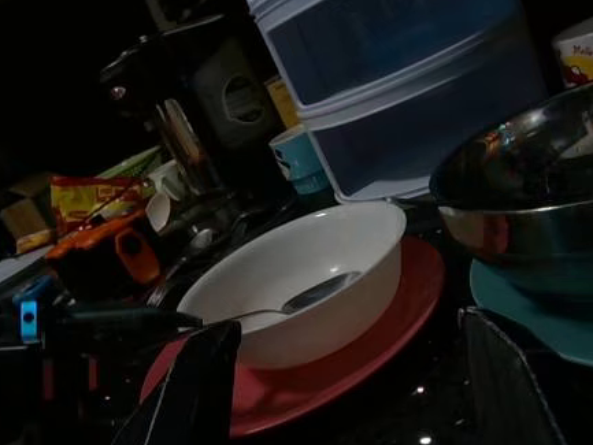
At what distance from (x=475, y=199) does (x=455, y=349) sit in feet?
0.262

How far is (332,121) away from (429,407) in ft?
1.026

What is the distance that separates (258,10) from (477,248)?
367 mm

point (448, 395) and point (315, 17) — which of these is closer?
point (448, 395)

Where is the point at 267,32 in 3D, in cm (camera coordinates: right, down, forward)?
(-2.7, -17.8, 52.3)

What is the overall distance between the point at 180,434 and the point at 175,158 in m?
0.716

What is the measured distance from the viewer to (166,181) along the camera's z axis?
2.587 feet

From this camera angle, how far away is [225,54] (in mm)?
720

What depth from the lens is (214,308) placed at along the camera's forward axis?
14.38 inches

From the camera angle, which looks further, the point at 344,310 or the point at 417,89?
the point at 417,89

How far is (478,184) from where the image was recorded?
30.1cm

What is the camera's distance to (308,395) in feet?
0.935

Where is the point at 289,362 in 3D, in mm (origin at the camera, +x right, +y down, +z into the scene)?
(-4, 75, 293)

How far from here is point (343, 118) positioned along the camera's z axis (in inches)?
19.60

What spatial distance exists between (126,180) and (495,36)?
612mm

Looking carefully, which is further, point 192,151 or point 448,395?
point 192,151

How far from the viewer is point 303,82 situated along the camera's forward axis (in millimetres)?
529

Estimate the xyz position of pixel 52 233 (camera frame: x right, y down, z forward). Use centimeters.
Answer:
(-45.5, 2.0, 103.7)

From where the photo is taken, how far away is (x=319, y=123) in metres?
0.524

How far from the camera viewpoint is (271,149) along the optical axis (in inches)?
29.26

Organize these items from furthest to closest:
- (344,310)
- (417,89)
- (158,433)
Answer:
(417,89), (344,310), (158,433)

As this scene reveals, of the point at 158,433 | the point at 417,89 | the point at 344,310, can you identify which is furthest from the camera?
the point at 417,89

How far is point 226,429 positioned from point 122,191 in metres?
0.816
